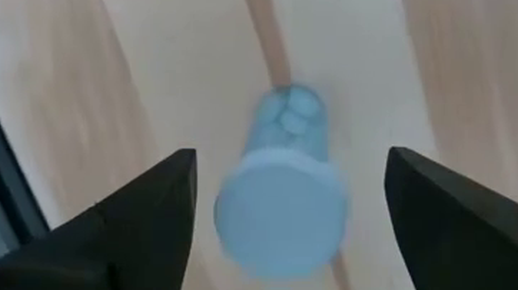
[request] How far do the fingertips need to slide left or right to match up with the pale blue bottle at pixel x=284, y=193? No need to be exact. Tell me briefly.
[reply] About 4 mm to the left, I think.
